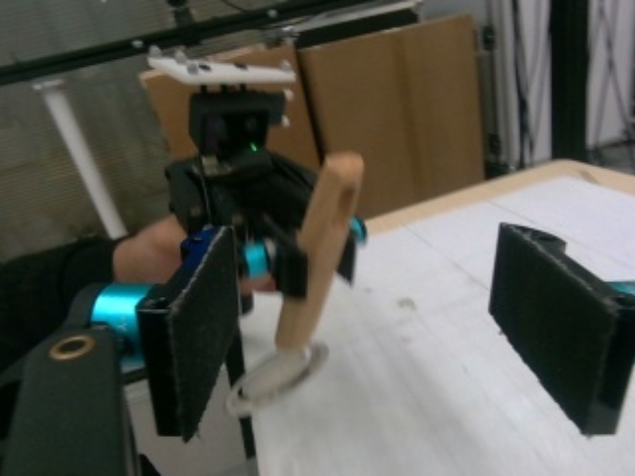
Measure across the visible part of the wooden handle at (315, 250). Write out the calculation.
Real size ≈ 1.8 cm
Endpoints: (299, 245), (340, 259)
Apparent size = √((340 − 299)² + (259 − 245)²) = 43 px
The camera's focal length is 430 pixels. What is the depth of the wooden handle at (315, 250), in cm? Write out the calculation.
Distance from the camera = focal length × real size / apparent size = 430 × 1.8 / 43 = 18.0 cm
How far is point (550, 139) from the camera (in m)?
1.444
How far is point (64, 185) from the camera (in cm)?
233.2
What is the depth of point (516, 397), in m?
0.304
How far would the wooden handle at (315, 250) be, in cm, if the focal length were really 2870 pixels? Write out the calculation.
Distance from the camera = focal length × real size / apparent size = 2870 × 1.8 / 43 = 120.1 cm
